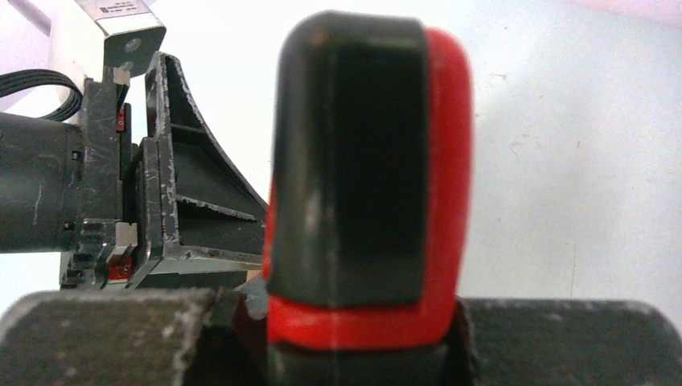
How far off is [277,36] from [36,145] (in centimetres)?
40.2

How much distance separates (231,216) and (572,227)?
0.30 m

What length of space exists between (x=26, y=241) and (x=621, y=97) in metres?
0.51

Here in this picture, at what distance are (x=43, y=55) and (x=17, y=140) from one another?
516 mm

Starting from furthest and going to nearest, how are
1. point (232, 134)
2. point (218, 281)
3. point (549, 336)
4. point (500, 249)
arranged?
point (232, 134), point (500, 249), point (218, 281), point (549, 336)

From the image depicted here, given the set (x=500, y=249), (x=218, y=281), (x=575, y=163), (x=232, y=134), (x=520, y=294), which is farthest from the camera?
(x=232, y=134)

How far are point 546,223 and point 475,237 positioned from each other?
0.07m

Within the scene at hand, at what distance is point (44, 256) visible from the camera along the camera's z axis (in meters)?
0.34

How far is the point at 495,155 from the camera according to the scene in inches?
13.98

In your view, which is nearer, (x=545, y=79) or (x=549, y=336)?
(x=549, y=336)

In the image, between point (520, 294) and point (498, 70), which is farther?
point (498, 70)

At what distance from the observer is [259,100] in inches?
16.49

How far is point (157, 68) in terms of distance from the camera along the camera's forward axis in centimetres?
15.6

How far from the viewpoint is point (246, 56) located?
1.514 ft

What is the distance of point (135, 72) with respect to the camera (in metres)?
0.21

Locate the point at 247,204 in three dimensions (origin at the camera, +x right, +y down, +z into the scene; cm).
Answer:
(-4.7, 0.5, 17.0)

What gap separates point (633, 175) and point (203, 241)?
389 millimetres

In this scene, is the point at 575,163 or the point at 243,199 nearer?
the point at 243,199

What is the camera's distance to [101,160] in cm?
13.4

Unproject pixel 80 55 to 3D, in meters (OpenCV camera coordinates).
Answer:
(-0.138, -0.072, 0.178)

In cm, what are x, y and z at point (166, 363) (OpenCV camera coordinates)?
(-1.8, 1.7, 3.5)

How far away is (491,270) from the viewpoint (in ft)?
0.97

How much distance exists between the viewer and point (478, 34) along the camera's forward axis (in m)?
0.45
